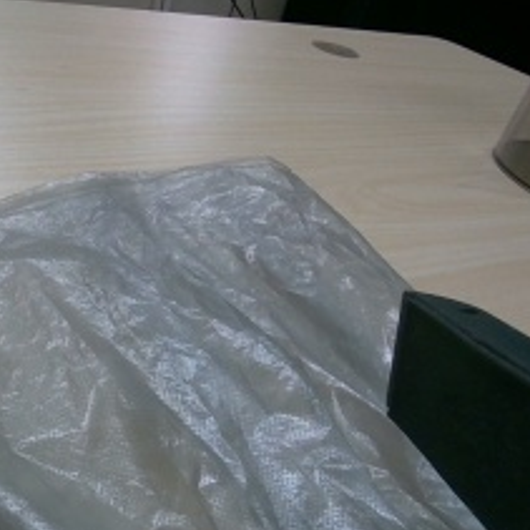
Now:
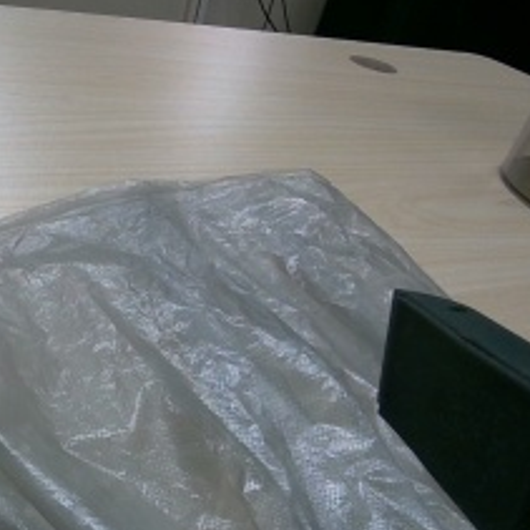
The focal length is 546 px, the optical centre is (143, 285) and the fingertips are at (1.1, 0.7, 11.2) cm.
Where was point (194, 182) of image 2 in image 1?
[154, 173]
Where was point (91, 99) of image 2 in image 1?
[50, 90]
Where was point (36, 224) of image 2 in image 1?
out of view
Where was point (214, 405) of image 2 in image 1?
[171, 400]
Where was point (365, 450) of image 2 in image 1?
[321, 438]
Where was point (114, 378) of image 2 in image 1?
[67, 376]
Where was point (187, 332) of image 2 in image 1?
[142, 326]
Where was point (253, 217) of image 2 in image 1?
[212, 207]
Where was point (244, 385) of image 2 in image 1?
[201, 378]
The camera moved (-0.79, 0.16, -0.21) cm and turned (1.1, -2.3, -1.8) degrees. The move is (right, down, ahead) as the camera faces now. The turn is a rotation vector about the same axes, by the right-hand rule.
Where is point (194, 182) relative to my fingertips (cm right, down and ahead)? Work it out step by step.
In image 1: (154, 173)
Lens distortion: small
With the camera's turn undone = (154, 173) rotated by (-1.1, 2.3, 1.8) degrees = (179, 184)
Shift in x = 179 − 194 = -15 px
Pixels from centre = 179 − 143 = 36 px
Depth = (focal length × move right − pixels from centre × move ahead) / shift = (546 × (-0.79) − 36 × (-0.21)) / (-15) = (-431.34 − (-7.56)) / (-15) = -423.78 / (-15) = 28.3 cm
Right of the camera = (x − centre x) × depth / focal length = (194 − 143) × 28.3 / 546 = 2.6 cm
Down from the camera = (y − centre y) × depth / focal length = (182 − 285) × 28.3 / 546 = -5.3 cm
From the fingertips = (right, down, depth) − fingertips = (2.6, -5.3, 28.3) − (1.1, 0.7, 11.2) = (1.5, -6.0, 17.1) cm
If I closed now, would that point be between the fingertips? no
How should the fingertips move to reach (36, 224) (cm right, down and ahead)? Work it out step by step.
In image 1: out of view, so can't triangulate
Depth ≈ 22.2 cm
Right of the camera = (x − centre x) × depth / focal length = (36 − 143) × 22.2 / 546 = -4.4 cm
Down from the camera = (y − centre y) × depth / focal length = (224 − 285) × 22.2 / 546 = -2.5 cm
From the fingertips = (right, down, depth) − fingertips = (-4.4, -2.5, 22.2) − (1.1, 0.7, 11.2) = (-5.5, -3.2, 11.0) cm
If I closed now, would that point be between the fingertips? no
